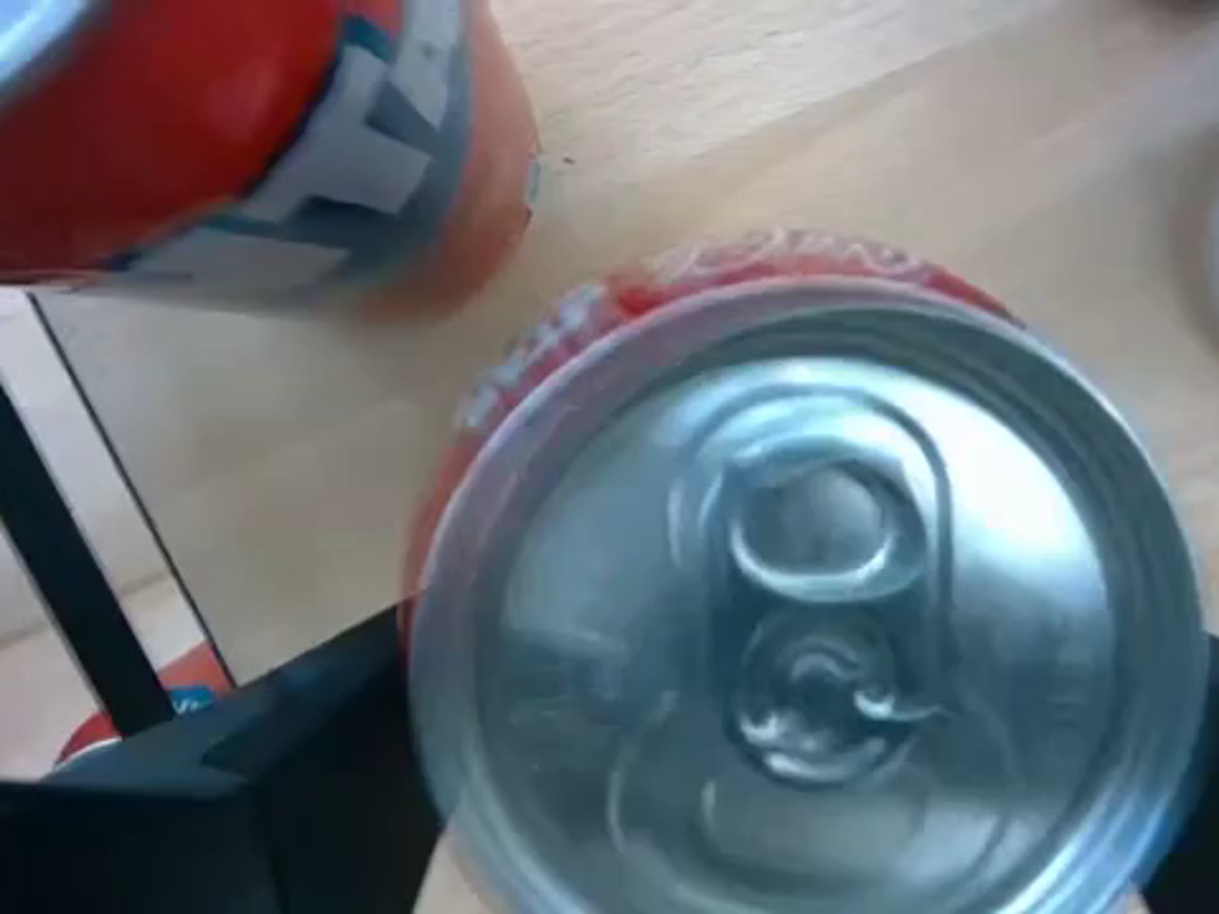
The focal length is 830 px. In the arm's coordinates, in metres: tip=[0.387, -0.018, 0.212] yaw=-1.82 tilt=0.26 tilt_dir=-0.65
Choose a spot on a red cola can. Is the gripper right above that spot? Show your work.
Red cola can: pixel (808, 610)
Where the gripper would land: (763, 608)
Error right in the image ≈ -0.004 m
Error up in the image ≈ 0.010 m
Image right, in the arm's axes = (cos(yaw), sin(yaw)) = (cos(-1.82), sin(-1.82)) = (-0.247, -0.969)
Image up, in the arm's axes = (-sin(yaw), cos(yaw)) = (0.969, -0.247)
Move = error right × image right + error up × image up = -0.004 × (-0.247, -0.969) + 0.010 × (0.969, -0.247) = (0.011, 0.001) m
New position = tip + move = (0.387, -0.018) + (0.011, 0.001) = (0.398, -0.017) m
Distance to move = √(0.011² + 0.001²) = 0.011 m
Lined up (within 0.02 m)? 0.011 < 0.02, so yes
